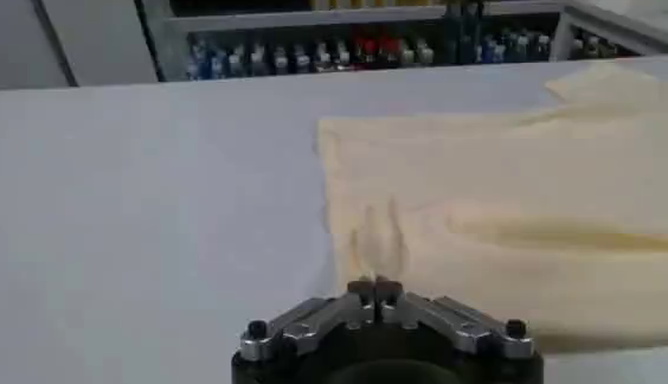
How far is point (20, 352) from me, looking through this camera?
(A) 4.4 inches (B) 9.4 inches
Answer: B
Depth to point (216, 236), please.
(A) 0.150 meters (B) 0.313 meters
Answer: B
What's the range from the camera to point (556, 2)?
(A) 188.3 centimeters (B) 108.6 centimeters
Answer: B
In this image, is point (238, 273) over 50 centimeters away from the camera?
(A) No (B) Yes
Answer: A
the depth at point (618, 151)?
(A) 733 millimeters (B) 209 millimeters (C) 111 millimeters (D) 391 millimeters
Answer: D
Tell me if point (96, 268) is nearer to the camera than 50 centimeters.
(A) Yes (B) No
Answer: A
